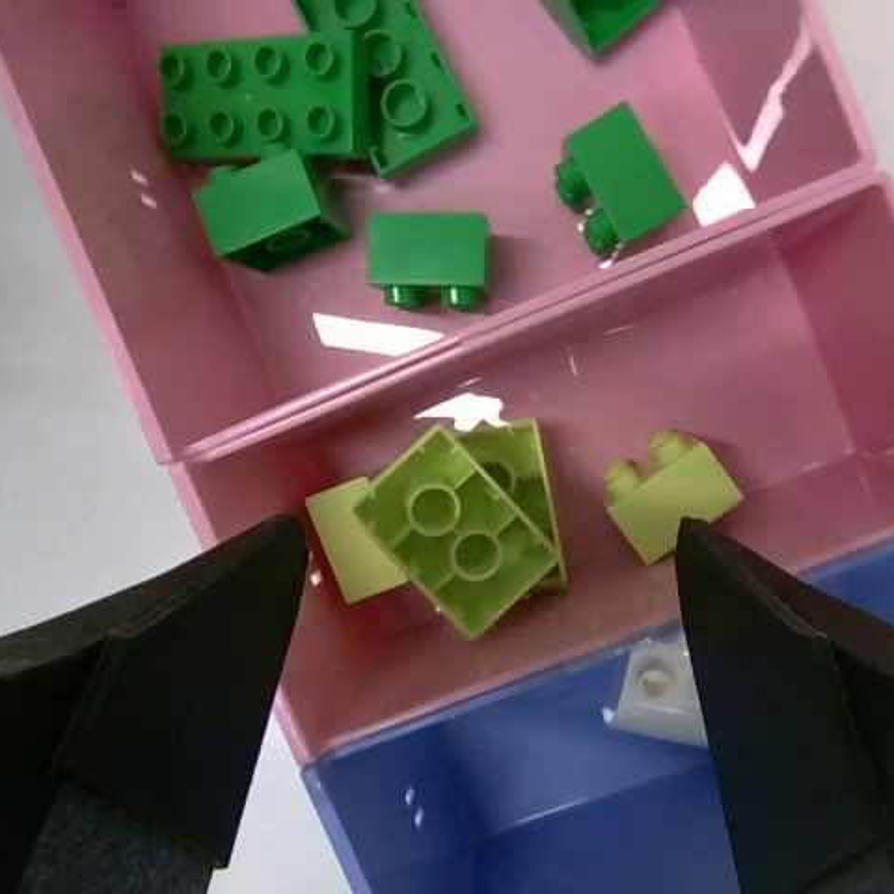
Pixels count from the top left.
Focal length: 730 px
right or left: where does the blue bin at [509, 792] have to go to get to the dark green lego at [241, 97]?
Left.
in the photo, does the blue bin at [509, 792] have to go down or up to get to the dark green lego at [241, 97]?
Up.
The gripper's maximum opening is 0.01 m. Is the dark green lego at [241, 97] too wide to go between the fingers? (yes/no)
Yes.
